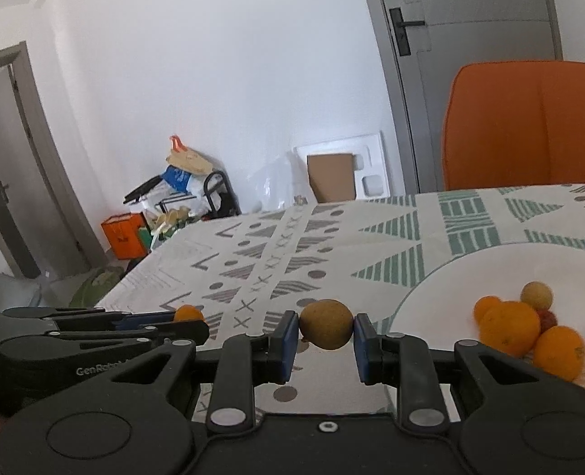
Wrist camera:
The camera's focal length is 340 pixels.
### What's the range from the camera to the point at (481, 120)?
About 532 mm.

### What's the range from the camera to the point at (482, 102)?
About 530 mm.

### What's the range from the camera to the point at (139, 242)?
About 2275 mm.

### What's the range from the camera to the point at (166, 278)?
About 444 mm.

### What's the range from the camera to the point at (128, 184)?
About 2255 mm.

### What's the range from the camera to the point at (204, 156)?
About 1941 mm.

